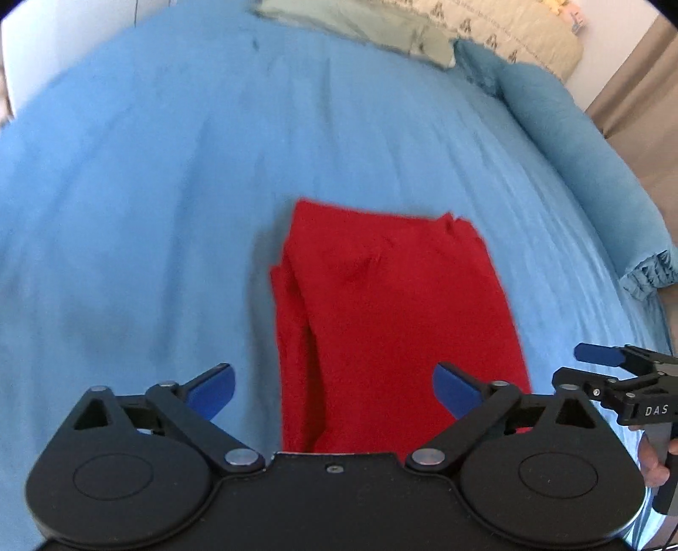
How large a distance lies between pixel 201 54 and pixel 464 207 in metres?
0.550

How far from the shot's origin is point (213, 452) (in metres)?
0.061

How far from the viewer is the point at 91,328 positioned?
18.3 cm

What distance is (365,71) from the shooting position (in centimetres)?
58.7

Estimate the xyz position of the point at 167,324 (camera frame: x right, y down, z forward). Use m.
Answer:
(-0.128, 0.025, 0.209)

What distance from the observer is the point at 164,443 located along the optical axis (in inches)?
2.32

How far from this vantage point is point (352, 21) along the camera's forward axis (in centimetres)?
73.7

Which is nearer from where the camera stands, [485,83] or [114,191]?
[114,191]

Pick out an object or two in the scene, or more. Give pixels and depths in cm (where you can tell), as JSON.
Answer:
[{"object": "red garment", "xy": [393, 313]}, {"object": "blue bedspread", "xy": [148, 190], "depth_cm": 25.8}, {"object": "blue pillow", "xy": [584, 169], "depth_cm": 54.6}]

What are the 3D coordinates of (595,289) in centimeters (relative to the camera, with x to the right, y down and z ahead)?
(49.9, -0.2, 47.0)

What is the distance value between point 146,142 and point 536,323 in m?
0.529

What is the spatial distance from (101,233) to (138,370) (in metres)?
0.133

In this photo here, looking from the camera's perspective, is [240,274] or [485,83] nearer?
[240,274]

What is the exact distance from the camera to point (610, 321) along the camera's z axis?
0.448 metres

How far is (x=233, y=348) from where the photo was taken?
0.707 ft

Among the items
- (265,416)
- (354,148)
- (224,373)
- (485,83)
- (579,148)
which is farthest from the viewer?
(485,83)

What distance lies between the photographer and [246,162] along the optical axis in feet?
1.048

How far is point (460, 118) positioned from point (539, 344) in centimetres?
54.0
